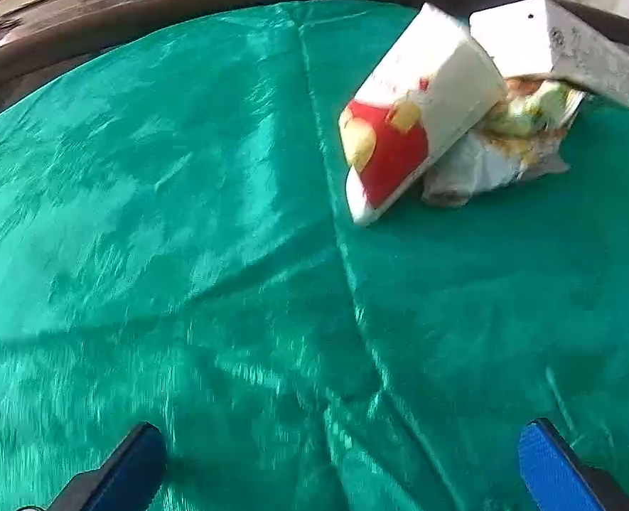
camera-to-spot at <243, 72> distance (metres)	0.26
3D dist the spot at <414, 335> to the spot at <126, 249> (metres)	0.11
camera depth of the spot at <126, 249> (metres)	0.16
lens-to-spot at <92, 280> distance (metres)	0.15
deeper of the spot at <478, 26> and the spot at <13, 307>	spot at <478, 26>
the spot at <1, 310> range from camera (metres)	0.14
